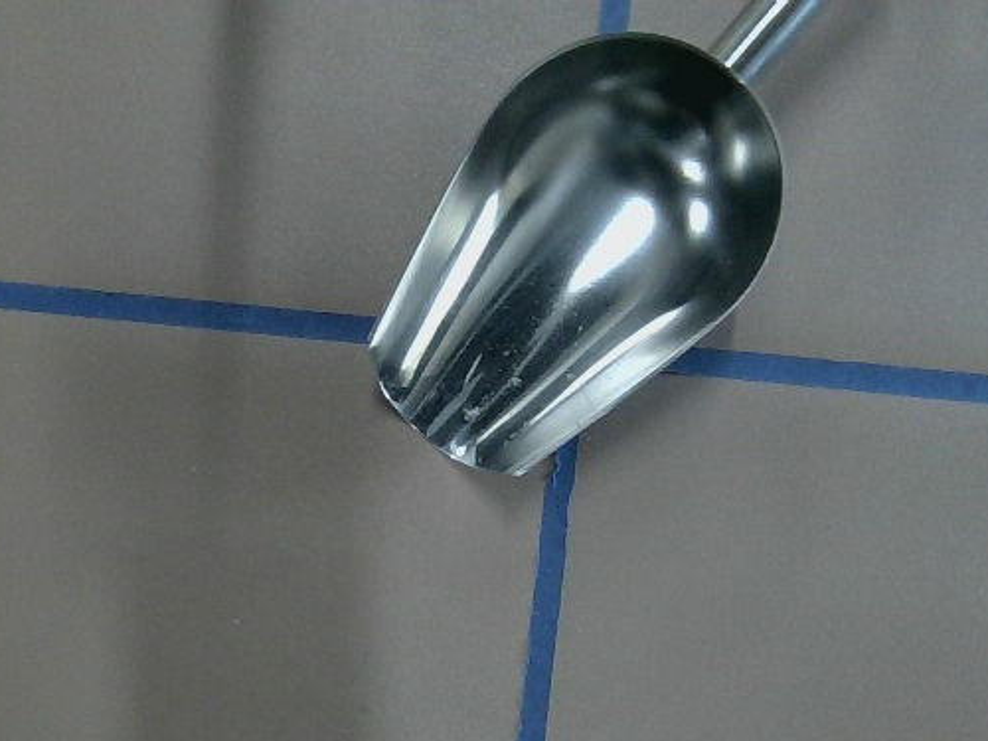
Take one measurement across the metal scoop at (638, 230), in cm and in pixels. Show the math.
Actual size ≈ 9.5 cm
Opposite edges: (481, 136), (742, 292)
Apparent size = √((742 - 481)² + (292 - 136)²) = 304 px
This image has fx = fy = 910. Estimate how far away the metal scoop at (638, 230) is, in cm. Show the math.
Distance from the camera = focal length · actual size / apparent size = 910 · 9.5 / 304 = 28.4 cm
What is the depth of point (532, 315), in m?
0.31
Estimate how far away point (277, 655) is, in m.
0.34
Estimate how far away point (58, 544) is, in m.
0.34
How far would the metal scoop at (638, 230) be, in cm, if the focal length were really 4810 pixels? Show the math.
Distance from the camera = focal length · actual size / apparent size = 4810 · 9.5 / 304 = 150.3 cm
